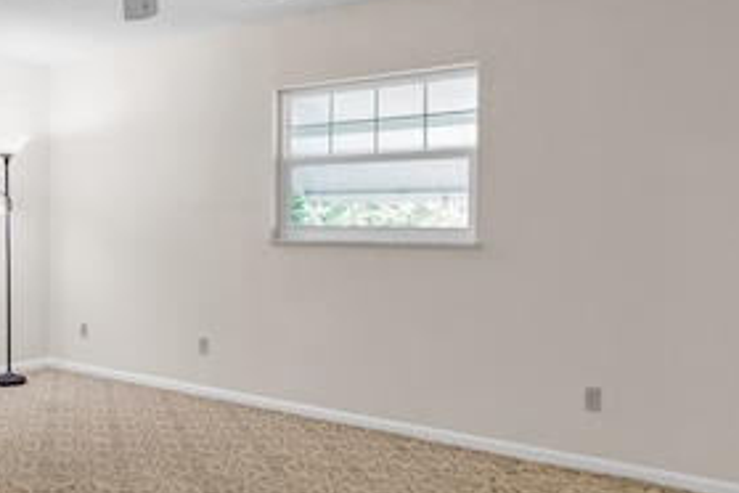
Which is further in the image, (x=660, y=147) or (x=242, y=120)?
(x=242, y=120)

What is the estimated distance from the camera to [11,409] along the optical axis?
16.9 ft

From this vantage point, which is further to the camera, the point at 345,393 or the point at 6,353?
the point at 6,353

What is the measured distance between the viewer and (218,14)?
17.5 ft

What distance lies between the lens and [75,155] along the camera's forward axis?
6.52m

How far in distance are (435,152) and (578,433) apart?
174 cm

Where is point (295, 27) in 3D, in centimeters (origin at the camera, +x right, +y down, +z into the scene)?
(-51, -143, 546)

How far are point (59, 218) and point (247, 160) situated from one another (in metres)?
2.02

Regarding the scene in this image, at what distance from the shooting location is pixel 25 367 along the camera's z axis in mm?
6429

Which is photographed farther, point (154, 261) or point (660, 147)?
point (154, 261)

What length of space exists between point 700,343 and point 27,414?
3825mm

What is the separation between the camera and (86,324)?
256 inches

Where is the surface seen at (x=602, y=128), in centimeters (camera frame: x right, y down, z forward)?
(113, -59, 453)

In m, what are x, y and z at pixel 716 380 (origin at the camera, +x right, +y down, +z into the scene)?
(1.55, 0.62, 4.25)

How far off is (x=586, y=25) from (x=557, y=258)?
3.93 feet

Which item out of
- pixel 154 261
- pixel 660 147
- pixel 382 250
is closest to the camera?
pixel 660 147

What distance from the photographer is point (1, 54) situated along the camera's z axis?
6.13 meters

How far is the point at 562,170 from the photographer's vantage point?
4638 millimetres

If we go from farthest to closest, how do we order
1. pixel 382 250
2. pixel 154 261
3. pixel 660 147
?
pixel 154 261
pixel 382 250
pixel 660 147

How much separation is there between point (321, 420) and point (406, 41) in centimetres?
239

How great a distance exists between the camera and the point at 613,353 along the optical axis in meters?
4.50

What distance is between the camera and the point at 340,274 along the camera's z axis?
209 inches

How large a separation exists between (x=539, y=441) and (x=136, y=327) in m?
3.09
